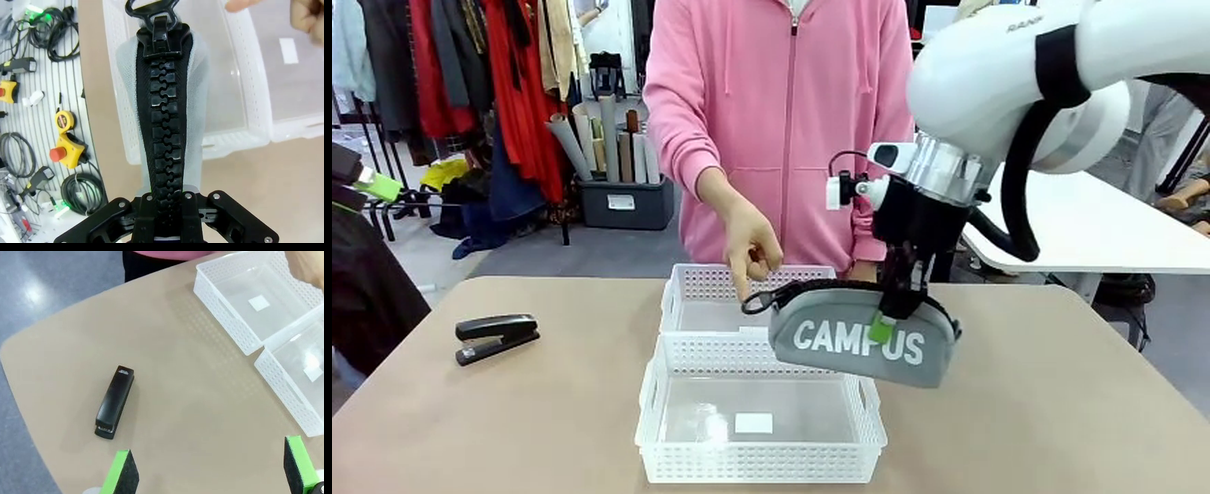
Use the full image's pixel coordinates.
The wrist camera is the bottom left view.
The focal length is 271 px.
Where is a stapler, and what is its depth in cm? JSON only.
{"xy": [114, 401], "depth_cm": 40.2}
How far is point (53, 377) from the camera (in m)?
0.44
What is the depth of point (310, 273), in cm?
42.2
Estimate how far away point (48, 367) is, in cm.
44.8
